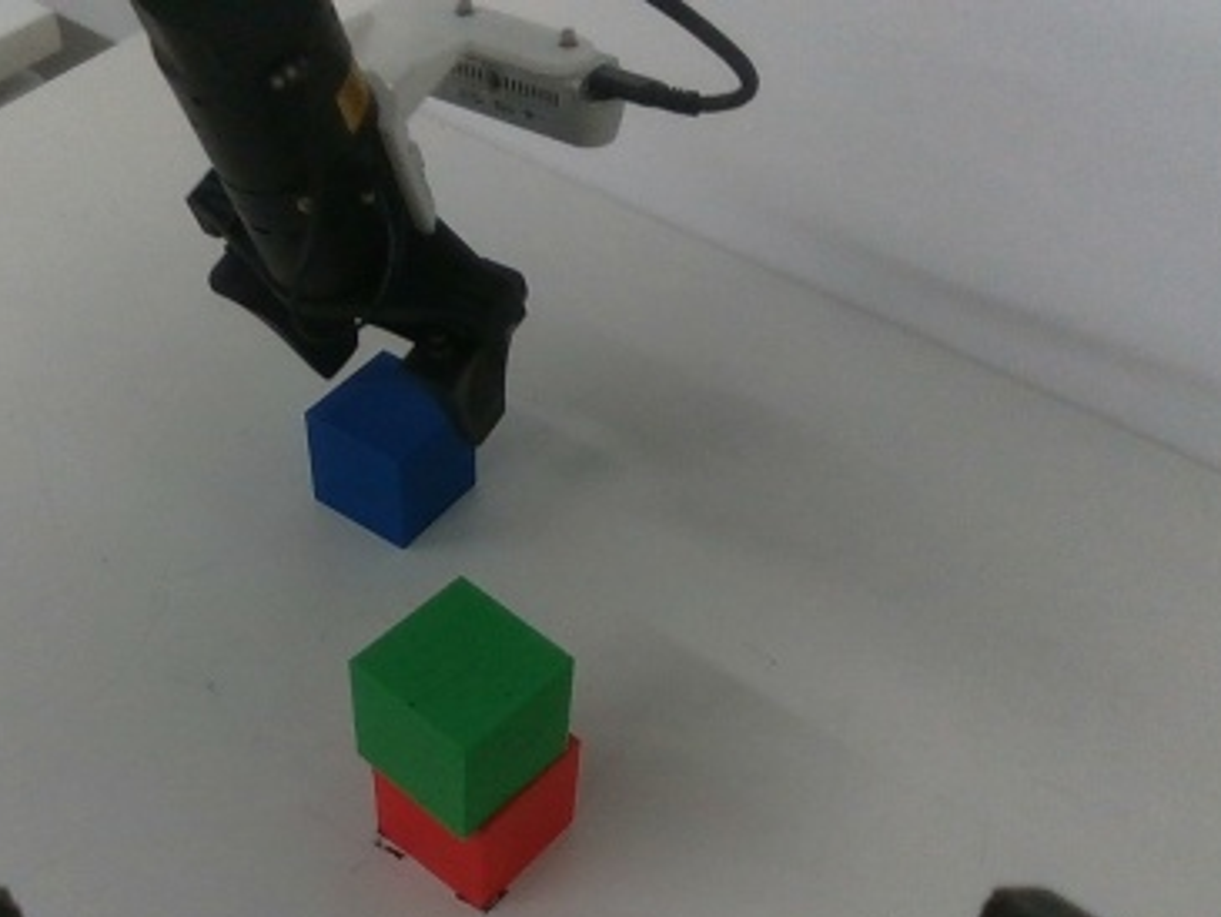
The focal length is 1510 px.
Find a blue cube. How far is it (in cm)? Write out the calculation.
Location: (389, 450)
Edge pixels: (328, 394), (436, 512)
Apparent span = √((436 - 328)² + (512 - 394)²) = 160 px
Physical span ≈ 6.4 cm
Depth = focal length · physical span / apparent span = 1510 · 6.4 / 160 = 60.4 cm
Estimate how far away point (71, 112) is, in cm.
83.6
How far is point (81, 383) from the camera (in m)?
0.683
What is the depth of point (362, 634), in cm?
57.6
